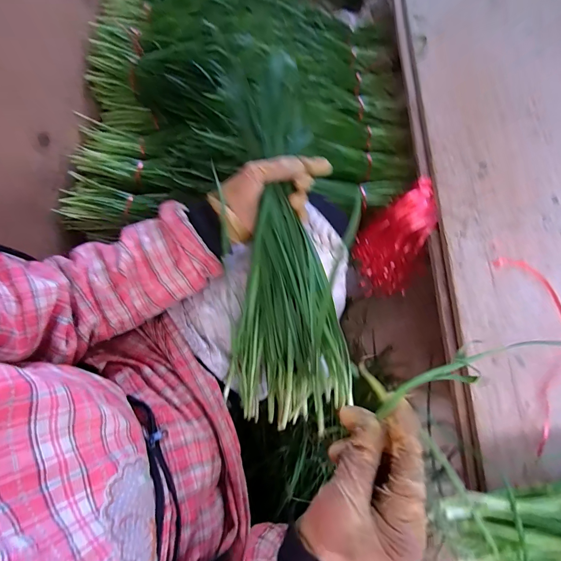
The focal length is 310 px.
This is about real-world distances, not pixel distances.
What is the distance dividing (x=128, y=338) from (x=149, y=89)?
0.575m

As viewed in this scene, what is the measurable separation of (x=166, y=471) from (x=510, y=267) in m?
0.495

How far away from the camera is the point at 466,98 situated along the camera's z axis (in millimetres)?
562

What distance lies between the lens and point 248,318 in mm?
368

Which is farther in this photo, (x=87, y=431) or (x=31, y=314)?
(x=31, y=314)

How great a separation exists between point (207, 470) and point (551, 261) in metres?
0.526

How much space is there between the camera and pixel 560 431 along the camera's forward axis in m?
0.365

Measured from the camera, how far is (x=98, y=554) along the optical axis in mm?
182

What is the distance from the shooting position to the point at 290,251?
0.343 metres

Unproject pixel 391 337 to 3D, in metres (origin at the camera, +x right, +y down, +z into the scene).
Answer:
(0.295, 0.152, 0.827)

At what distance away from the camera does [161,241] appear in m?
0.339

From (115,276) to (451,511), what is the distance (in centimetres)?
41.4

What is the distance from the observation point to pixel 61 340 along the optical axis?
29.0 centimetres

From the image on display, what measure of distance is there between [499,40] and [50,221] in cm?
93.6

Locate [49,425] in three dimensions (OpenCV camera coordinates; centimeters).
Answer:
(-15.0, 9.4, 19.9)

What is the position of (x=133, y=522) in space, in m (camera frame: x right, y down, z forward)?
(-0.103, 0.169, 0.212)

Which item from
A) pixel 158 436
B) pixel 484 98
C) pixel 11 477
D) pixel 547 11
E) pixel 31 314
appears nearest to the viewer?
pixel 11 477

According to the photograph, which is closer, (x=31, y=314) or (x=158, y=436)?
(x=31, y=314)

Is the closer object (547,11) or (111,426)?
(111,426)

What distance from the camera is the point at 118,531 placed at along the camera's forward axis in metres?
0.199

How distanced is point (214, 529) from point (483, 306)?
416mm

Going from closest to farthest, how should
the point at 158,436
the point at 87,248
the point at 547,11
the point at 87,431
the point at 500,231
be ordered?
the point at 87,431, the point at 158,436, the point at 87,248, the point at 500,231, the point at 547,11

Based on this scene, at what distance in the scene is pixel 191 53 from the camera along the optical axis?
66.9 cm
